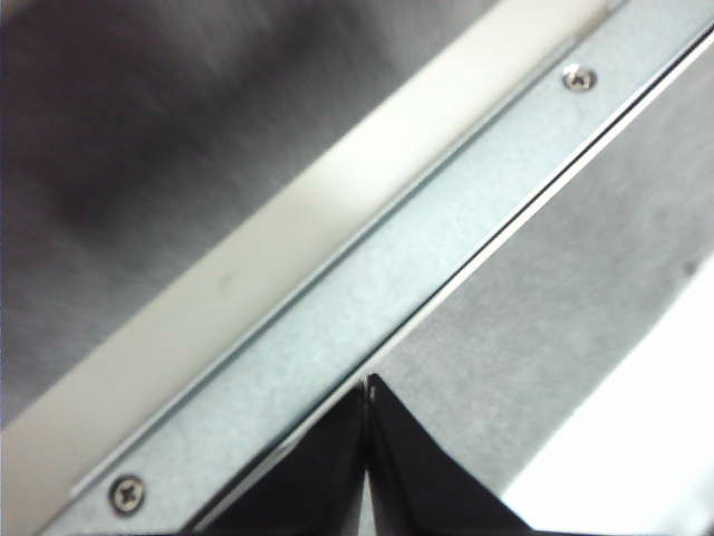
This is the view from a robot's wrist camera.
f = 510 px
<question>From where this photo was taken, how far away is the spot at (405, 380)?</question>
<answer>25.1 cm, roughly.</answer>
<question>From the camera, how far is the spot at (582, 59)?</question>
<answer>Close to 16.0 cm.</answer>
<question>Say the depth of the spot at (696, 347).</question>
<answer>Approximately 29.0 cm.</answer>
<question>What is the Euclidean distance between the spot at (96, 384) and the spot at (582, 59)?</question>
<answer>The distance is about 19.7 cm.</answer>
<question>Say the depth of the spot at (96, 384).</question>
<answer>Estimated at 18.1 cm.</answer>
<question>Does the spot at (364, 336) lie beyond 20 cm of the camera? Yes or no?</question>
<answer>no</answer>
